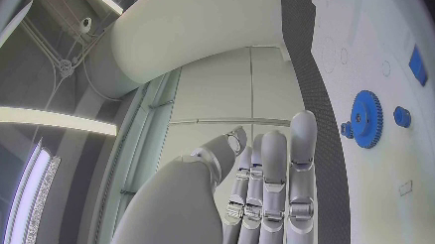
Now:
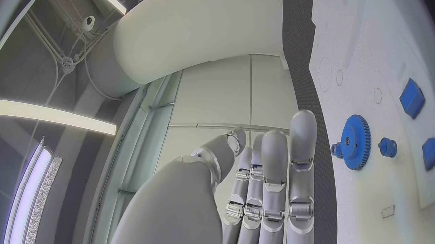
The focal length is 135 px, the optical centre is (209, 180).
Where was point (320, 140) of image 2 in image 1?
[327, 124]
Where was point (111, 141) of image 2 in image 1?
[112, 142]
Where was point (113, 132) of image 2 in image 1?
[114, 133]
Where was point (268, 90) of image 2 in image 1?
[269, 82]
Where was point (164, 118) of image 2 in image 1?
[164, 116]
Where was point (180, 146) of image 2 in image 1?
[181, 143]
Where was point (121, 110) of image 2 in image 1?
[121, 111]
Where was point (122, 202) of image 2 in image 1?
[125, 203]
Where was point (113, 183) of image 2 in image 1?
[115, 183]
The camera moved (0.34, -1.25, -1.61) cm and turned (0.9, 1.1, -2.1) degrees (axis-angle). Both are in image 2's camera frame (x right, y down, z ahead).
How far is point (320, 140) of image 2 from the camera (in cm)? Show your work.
Same point in image 1: (327, 124)
Lens distortion: too large to triangulate
Depth ≈ 23.8 cm
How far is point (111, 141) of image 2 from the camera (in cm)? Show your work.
Same point in image 1: (112, 142)
Lens distortion: too large to triangulate
Depth ≈ 142.0 cm
